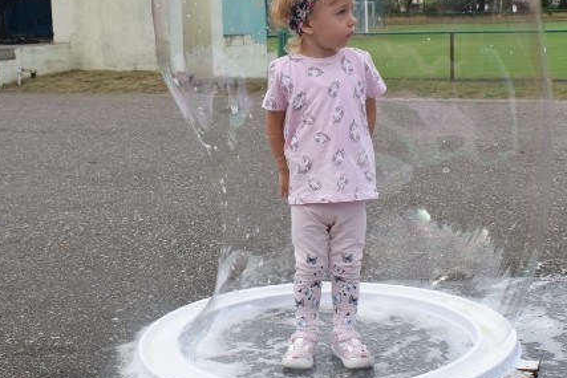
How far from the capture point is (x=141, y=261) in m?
3.71

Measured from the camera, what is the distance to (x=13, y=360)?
268 centimetres

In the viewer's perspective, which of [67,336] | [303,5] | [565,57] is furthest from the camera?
[565,57]

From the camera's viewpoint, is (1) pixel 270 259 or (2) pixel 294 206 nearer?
(2) pixel 294 206

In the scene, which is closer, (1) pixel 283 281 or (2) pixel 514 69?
(2) pixel 514 69

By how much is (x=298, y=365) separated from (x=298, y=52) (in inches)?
32.1

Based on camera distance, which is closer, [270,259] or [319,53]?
[319,53]

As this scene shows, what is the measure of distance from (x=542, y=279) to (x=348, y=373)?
1.09 meters

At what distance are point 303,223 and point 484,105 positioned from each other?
68 cm

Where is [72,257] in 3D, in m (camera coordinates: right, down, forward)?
(-0.82, 0.27, 3.80)

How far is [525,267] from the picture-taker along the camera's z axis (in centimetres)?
286

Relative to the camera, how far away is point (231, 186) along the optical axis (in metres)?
2.93

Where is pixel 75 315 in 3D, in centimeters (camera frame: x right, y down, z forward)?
(-65, 39, 307)

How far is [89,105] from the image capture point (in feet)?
33.3

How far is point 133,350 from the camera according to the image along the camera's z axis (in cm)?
272

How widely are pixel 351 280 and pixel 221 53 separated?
0.73 m

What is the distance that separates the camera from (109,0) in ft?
43.7

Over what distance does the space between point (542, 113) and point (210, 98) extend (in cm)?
94

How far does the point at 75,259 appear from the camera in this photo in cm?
378

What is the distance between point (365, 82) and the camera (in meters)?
2.55

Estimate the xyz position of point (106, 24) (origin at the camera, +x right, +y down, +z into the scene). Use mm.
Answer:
(-2470, -2307, 13501)

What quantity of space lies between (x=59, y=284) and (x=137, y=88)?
8561 mm

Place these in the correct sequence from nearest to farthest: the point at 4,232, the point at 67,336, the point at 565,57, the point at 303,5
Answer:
the point at 303,5, the point at 67,336, the point at 4,232, the point at 565,57
